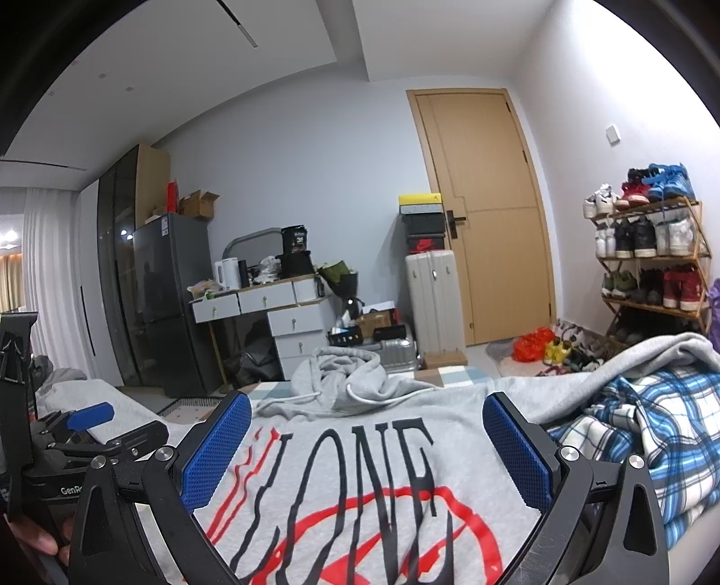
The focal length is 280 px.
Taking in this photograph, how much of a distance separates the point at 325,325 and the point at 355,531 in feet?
4.641

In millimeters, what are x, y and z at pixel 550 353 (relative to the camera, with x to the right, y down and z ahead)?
(1094, 258, 1405)

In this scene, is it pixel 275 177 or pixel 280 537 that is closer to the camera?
pixel 280 537

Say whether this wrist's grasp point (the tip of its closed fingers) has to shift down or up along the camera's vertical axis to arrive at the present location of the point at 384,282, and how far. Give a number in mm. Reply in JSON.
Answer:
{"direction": "up", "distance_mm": 230}

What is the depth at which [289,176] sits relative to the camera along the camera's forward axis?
6.077 ft

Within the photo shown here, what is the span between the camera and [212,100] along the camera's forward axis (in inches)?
62.64

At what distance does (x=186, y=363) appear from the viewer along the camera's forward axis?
1.730 metres

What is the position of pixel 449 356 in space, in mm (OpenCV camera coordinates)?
(450, 253, 1493)

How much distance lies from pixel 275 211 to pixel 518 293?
1944 millimetres

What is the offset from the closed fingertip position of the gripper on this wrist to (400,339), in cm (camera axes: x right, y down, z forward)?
(16.5, 11.3, 128.0)

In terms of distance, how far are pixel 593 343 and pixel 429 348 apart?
108.6 centimetres

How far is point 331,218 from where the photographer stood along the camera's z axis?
1.903 metres

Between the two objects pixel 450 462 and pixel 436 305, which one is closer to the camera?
pixel 450 462

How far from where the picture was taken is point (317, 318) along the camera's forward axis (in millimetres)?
1592

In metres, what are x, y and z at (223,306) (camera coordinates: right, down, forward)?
(-0.910, -0.026, 1.601)

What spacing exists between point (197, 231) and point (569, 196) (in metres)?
2.797

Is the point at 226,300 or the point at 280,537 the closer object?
the point at 280,537

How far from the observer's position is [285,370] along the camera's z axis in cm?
167.4

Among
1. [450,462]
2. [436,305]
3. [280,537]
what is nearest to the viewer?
[280,537]

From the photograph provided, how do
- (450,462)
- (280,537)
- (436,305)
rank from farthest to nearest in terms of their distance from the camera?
(436,305) > (450,462) > (280,537)

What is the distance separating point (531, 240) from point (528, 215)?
0.191 m

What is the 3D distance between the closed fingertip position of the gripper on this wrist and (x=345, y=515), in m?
0.228

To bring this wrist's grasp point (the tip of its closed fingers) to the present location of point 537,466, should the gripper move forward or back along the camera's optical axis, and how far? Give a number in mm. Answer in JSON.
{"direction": "back", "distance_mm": 66}

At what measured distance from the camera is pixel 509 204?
1.812 meters

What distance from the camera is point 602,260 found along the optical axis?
3.368 feet

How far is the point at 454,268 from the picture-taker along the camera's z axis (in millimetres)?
1469

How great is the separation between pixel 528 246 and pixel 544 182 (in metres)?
0.575
